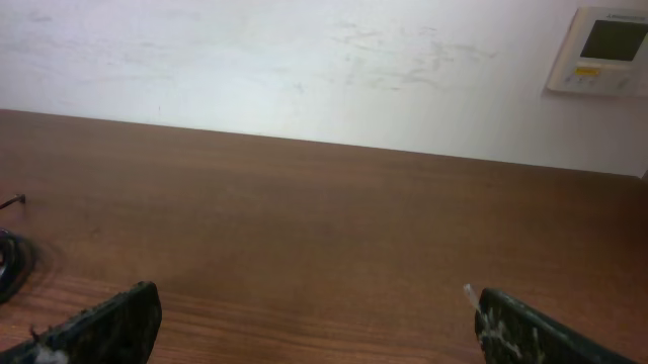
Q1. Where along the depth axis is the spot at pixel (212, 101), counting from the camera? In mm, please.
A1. The depth is 610 mm.

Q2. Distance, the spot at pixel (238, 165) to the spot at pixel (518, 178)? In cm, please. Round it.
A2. Somewhere around 48 cm.

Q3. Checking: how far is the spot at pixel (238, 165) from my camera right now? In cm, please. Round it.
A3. Around 52 cm.

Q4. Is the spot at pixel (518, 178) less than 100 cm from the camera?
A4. Yes.

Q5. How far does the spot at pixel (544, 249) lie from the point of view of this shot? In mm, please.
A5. That's 402 mm.

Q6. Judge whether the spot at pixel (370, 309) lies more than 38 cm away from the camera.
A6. No.

